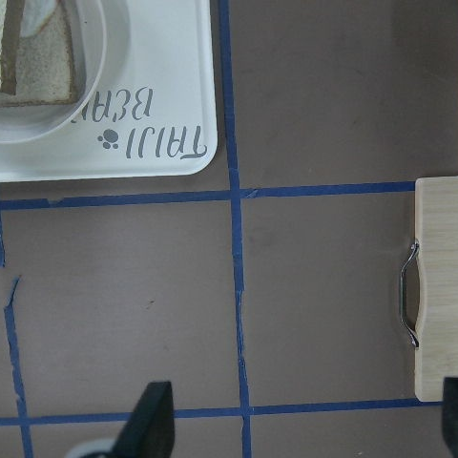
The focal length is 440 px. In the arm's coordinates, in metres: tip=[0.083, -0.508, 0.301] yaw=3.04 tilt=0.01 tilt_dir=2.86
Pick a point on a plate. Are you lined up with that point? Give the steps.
Plate: pixel (14, 124)
Spot straight below the gripper: (282, 257)
Error right in the image ≈ -0.266 m
Error up in the image ≈ 0.140 m
Image right, in the arm's axes = (cos(yaw), sin(yaw)) = (cos(3.04), sin(3.04)) = (-0.995, 0.101)
Image up, in the arm's axes = (-sin(yaw), cos(yaw)) = (-0.101, -0.995)
Move = error right * image right + error up * image up = -0.266 * (-0.995, 0.101) + 0.140 * (-0.101, -0.995) = (0.251, -0.166) m
Goal = tip + move = (0.083, -0.508) + (0.251, -0.166) = (0.334, -0.674) m
Distance to move = sqrt(0.251^2 + (-0.166)^2) = 0.301 m
Lined up (within 0.02 m)? 0.301 >= 0.02, so no
